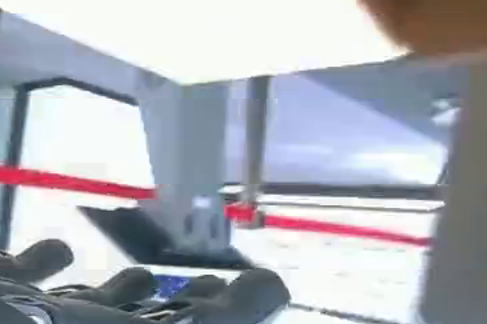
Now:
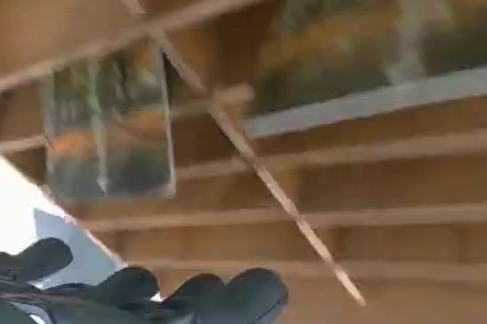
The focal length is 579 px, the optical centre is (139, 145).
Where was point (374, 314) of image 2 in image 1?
out of view
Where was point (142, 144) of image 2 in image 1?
out of view
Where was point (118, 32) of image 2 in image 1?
out of view
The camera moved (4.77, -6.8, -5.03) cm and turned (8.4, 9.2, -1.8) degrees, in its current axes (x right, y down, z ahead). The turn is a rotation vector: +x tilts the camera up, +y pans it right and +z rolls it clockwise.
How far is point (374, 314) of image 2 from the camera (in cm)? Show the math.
Match in image 1: out of view, so can't triangulate
Depth by eye ≈ 18.9 cm
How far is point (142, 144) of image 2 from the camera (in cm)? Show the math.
Match in image 1: out of view, so can't triangulate
Depth by eye ≈ 15.8 cm
